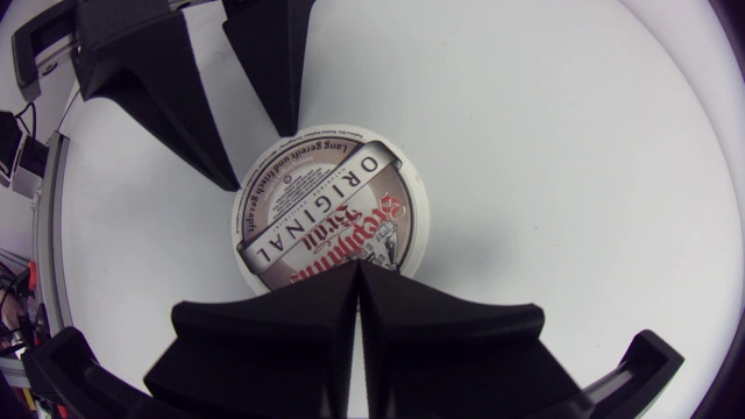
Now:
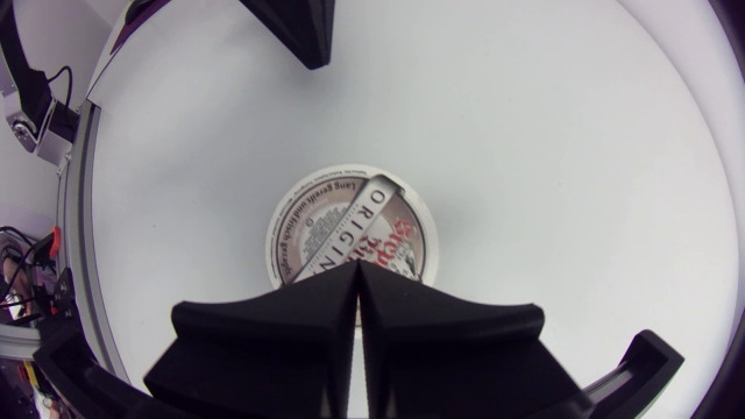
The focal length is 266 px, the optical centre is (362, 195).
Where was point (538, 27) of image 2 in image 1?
[513, 19]
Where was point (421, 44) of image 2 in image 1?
[358, 54]
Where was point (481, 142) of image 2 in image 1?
[424, 181]
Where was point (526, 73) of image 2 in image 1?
[495, 79]
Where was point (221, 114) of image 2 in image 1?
[151, 155]
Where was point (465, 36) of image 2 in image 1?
[415, 37]
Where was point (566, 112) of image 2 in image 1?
[549, 127]
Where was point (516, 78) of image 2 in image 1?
[480, 86]
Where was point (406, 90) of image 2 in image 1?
[331, 116]
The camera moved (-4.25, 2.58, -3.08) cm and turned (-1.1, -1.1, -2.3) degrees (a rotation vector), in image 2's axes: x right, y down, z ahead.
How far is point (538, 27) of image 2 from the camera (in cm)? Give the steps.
Match in image 1: (513, 19)
Lens distortion: too large to triangulate
Estimated depth ≈ 17.5 cm
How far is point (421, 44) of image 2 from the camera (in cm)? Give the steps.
Match in image 1: (358, 54)
Lens distortion: too large to triangulate
Estimated depth ≈ 17.9 cm
